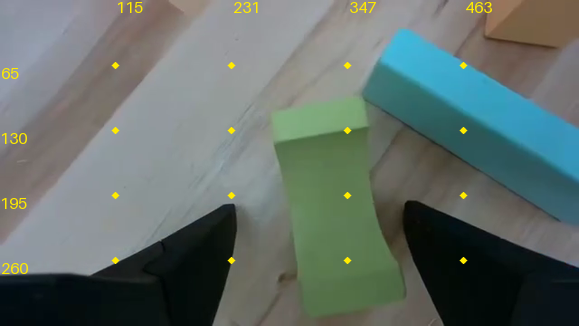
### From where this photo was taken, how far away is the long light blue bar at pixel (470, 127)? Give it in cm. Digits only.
9.3

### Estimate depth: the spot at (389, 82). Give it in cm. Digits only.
9.9

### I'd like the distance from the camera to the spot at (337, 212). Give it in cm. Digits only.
9.0

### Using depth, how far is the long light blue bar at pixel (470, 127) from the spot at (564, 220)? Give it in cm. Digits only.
5.4

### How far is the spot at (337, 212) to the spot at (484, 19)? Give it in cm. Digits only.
10.5

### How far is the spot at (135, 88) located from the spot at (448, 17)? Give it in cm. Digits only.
13.6

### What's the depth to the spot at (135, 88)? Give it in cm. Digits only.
12.5

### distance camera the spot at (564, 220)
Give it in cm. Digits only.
10.6

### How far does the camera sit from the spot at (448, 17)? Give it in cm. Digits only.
12.1

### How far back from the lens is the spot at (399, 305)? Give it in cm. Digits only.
10.9

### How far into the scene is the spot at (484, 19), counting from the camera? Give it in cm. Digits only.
12.1

